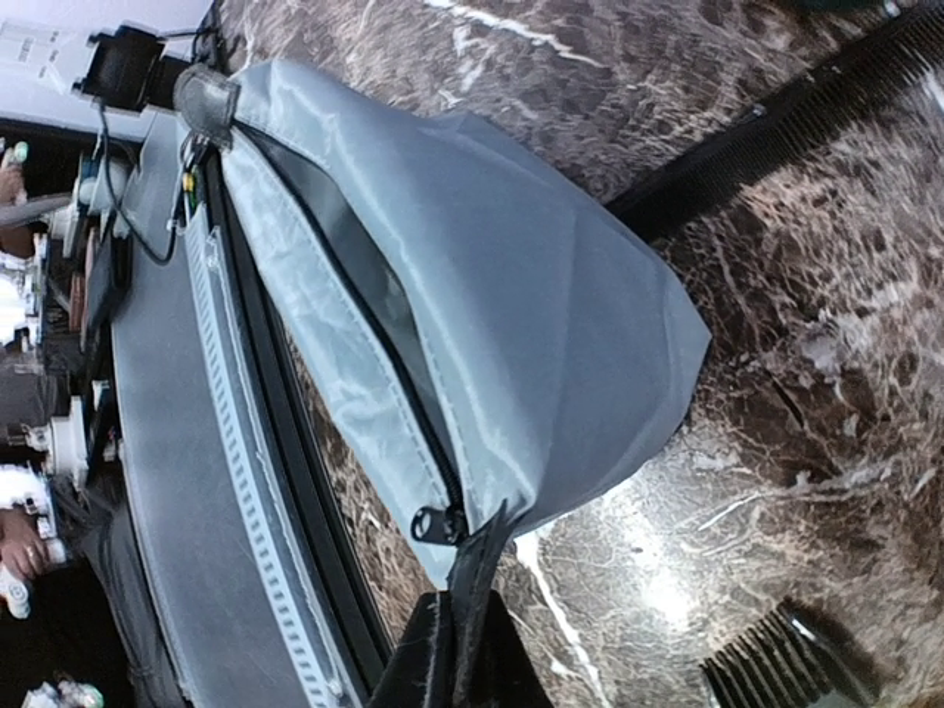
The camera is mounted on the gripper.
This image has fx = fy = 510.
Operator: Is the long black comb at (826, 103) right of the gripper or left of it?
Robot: right
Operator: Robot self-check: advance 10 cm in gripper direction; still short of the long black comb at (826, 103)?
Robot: nope
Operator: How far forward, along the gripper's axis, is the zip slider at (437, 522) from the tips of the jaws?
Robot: roughly 0.014 m
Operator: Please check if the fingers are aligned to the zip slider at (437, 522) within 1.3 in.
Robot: yep
